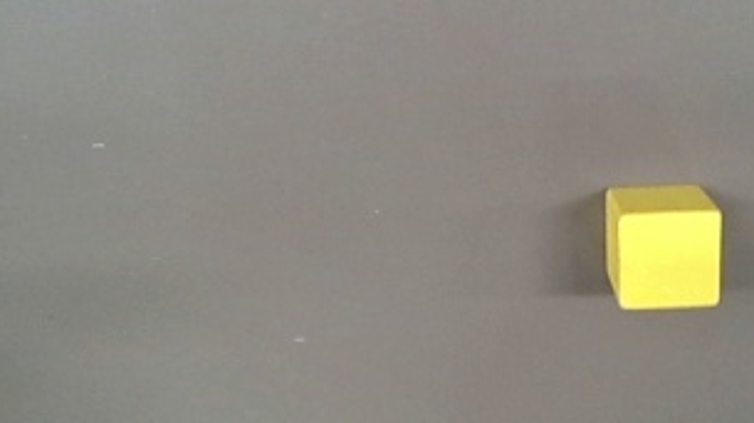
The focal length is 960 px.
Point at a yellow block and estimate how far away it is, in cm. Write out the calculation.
Location: (663, 246)
Edge pixels: (663, 186), (663, 310)
Span in pixels = 310 - 186 = 124 px
Physical span: about 6.4 cm
Distance = focal length * physical span / span in pixels = 960 * 6.4 / 124 = 49.5 cm
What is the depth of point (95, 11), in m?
0.49
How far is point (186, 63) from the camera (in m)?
0.50
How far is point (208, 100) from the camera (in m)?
0.50
